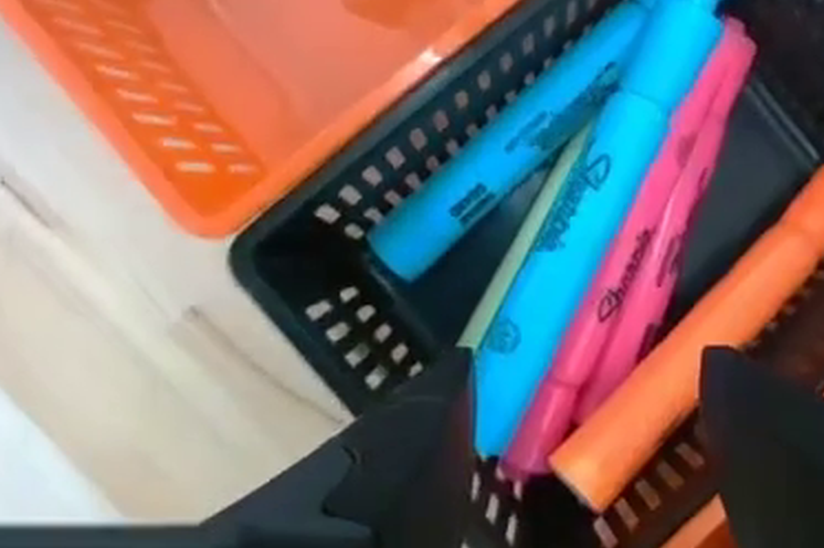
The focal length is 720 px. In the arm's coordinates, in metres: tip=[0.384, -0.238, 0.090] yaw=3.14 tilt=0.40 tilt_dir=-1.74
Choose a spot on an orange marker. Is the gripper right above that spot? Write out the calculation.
Orange marker: at (617, 438)
Spot straight below the gripper: (546, 334)
Gap right in the picture ≈ 0.017 m
Gap up in the picture ≈ -0.025 m
Picture right, in the arm's axes = (cos(yaw), sin(yaw)) = (cos(3.14), sin(3.14)) = (-1.000, 0.002)
Picture up, in the arm's axes = (-sin(yaw), cos(yaw)) = (-0.002, -1.000)
Move = gap right × picture right + gap up × picture up = 0.017 × (-1.000, 0.002) + (-0.025) × (-0.002, -1.000) = (-0.017, 0.025) m
New position = tip + move = (0.384, -0.238) + (-0.017, 0.025) = (0.367, -0.213) m
Length of the move = √((-0.017)² + 0.025²) = 0.030 m
Lined up (within 0.02 m)? 0.030 ≥ 0.02, so no
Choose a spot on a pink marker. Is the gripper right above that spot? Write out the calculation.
Pink marker: at (544, 427)
Spot straight below the gripper: (546, 334)
Gap right in the picture ≈ 0.000 m
Gap up in the picture ≈ -0.023 m
Picture right, in the arm's axes = (cos(yaw), sin(yaw)) = (cos(3.14), sin(3.14)) = (-1.000, 0.002)
Picture up, in the arm's axes = (-sin(yaw), cos(yaw)) = (-0.002, -1.000)
Move = gap right × picture right + gap up × picture up = 0.000 × (-1.000, 0.002) + (-0.023) × (-0.002, -1.000) = (0.000, 0.023) m
New position = tip + move = (0.384, -0.238) + (0.000, 0.023) = (0.384, -0.215) m
Length of the move = √(0.000² + 0.023²) = 0.023 m
Lined up (within 0.02 m)? 0.023 ≥ 0.02, so no
